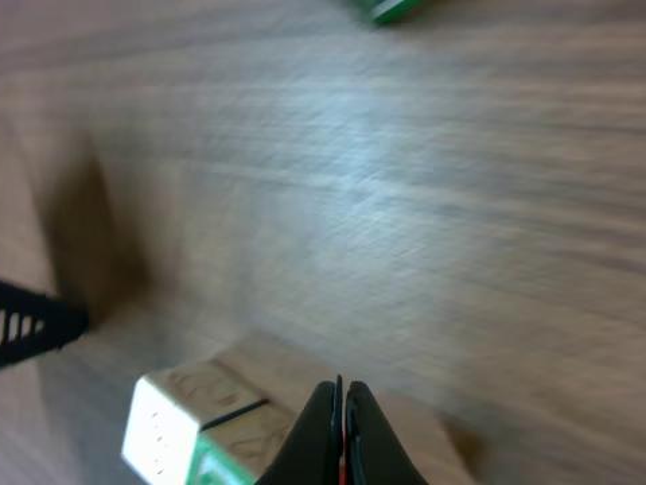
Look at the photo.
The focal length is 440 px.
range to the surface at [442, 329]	11.5 centimeters
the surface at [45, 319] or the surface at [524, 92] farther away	The surface at [45, 319]
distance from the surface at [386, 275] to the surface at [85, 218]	16.3 centimeters
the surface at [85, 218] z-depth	21.6 centimeters
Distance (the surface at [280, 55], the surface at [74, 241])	14.5 centimeters
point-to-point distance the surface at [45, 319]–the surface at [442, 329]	17.7 centimeters
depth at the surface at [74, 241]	22.1 centimeters
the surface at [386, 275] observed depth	12.4 centimeters
